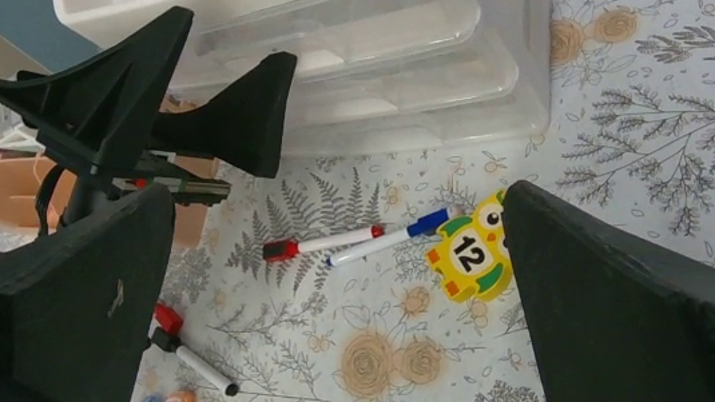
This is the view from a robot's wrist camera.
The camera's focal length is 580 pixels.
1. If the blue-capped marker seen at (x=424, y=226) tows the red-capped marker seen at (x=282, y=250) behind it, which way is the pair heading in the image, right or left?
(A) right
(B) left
A
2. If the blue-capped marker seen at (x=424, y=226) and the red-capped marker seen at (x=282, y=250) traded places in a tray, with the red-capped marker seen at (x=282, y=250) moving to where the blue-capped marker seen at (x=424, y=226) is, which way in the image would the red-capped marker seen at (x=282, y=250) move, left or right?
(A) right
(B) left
A
